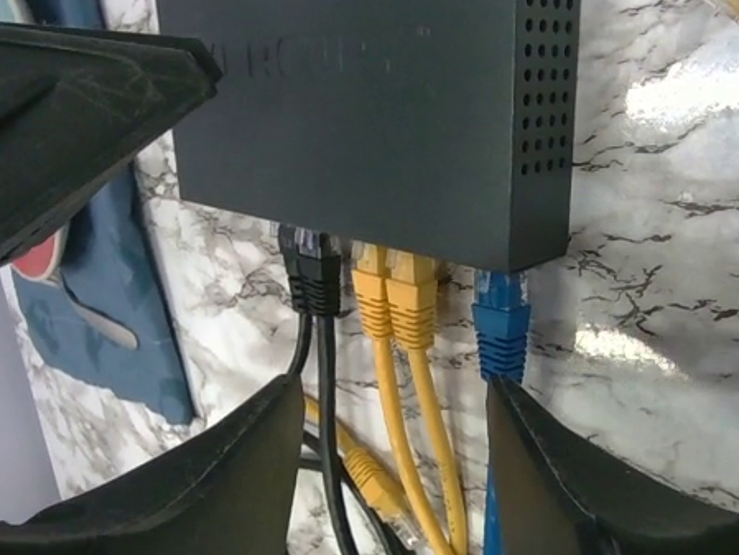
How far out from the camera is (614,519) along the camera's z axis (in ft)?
0.21

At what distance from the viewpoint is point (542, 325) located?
17.3cm

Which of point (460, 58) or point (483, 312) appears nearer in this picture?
point (460, 58)

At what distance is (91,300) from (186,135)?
21.6 centimetres

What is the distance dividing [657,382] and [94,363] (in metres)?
0.40

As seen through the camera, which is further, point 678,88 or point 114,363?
point 114,363

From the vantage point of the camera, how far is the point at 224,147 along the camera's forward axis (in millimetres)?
225

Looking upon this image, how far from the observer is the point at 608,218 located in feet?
0.50

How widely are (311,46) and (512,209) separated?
7.7cm

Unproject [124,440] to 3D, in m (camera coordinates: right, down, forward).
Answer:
(-0.177, 0.119, 0.477)

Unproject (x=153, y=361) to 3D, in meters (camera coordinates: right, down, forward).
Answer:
(-0.119, 0.047, 0.366)

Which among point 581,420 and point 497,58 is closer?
point 497,58

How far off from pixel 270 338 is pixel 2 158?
13.9 cm

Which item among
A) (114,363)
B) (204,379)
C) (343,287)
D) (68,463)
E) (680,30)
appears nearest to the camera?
(680,30)

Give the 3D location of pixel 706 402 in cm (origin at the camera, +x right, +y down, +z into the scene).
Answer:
(7.8, 2.9, 14.2)

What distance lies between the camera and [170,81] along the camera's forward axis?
0.555ft

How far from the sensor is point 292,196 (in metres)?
0.20

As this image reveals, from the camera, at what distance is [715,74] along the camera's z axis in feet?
0.42

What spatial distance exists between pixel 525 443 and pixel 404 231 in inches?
3.25

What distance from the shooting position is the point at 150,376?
37.7 cm

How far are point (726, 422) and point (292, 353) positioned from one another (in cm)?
17.6

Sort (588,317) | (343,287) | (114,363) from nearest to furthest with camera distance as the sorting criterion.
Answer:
(588,317) → (343,287) → (114,363)

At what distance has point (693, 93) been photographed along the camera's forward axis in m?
0.13
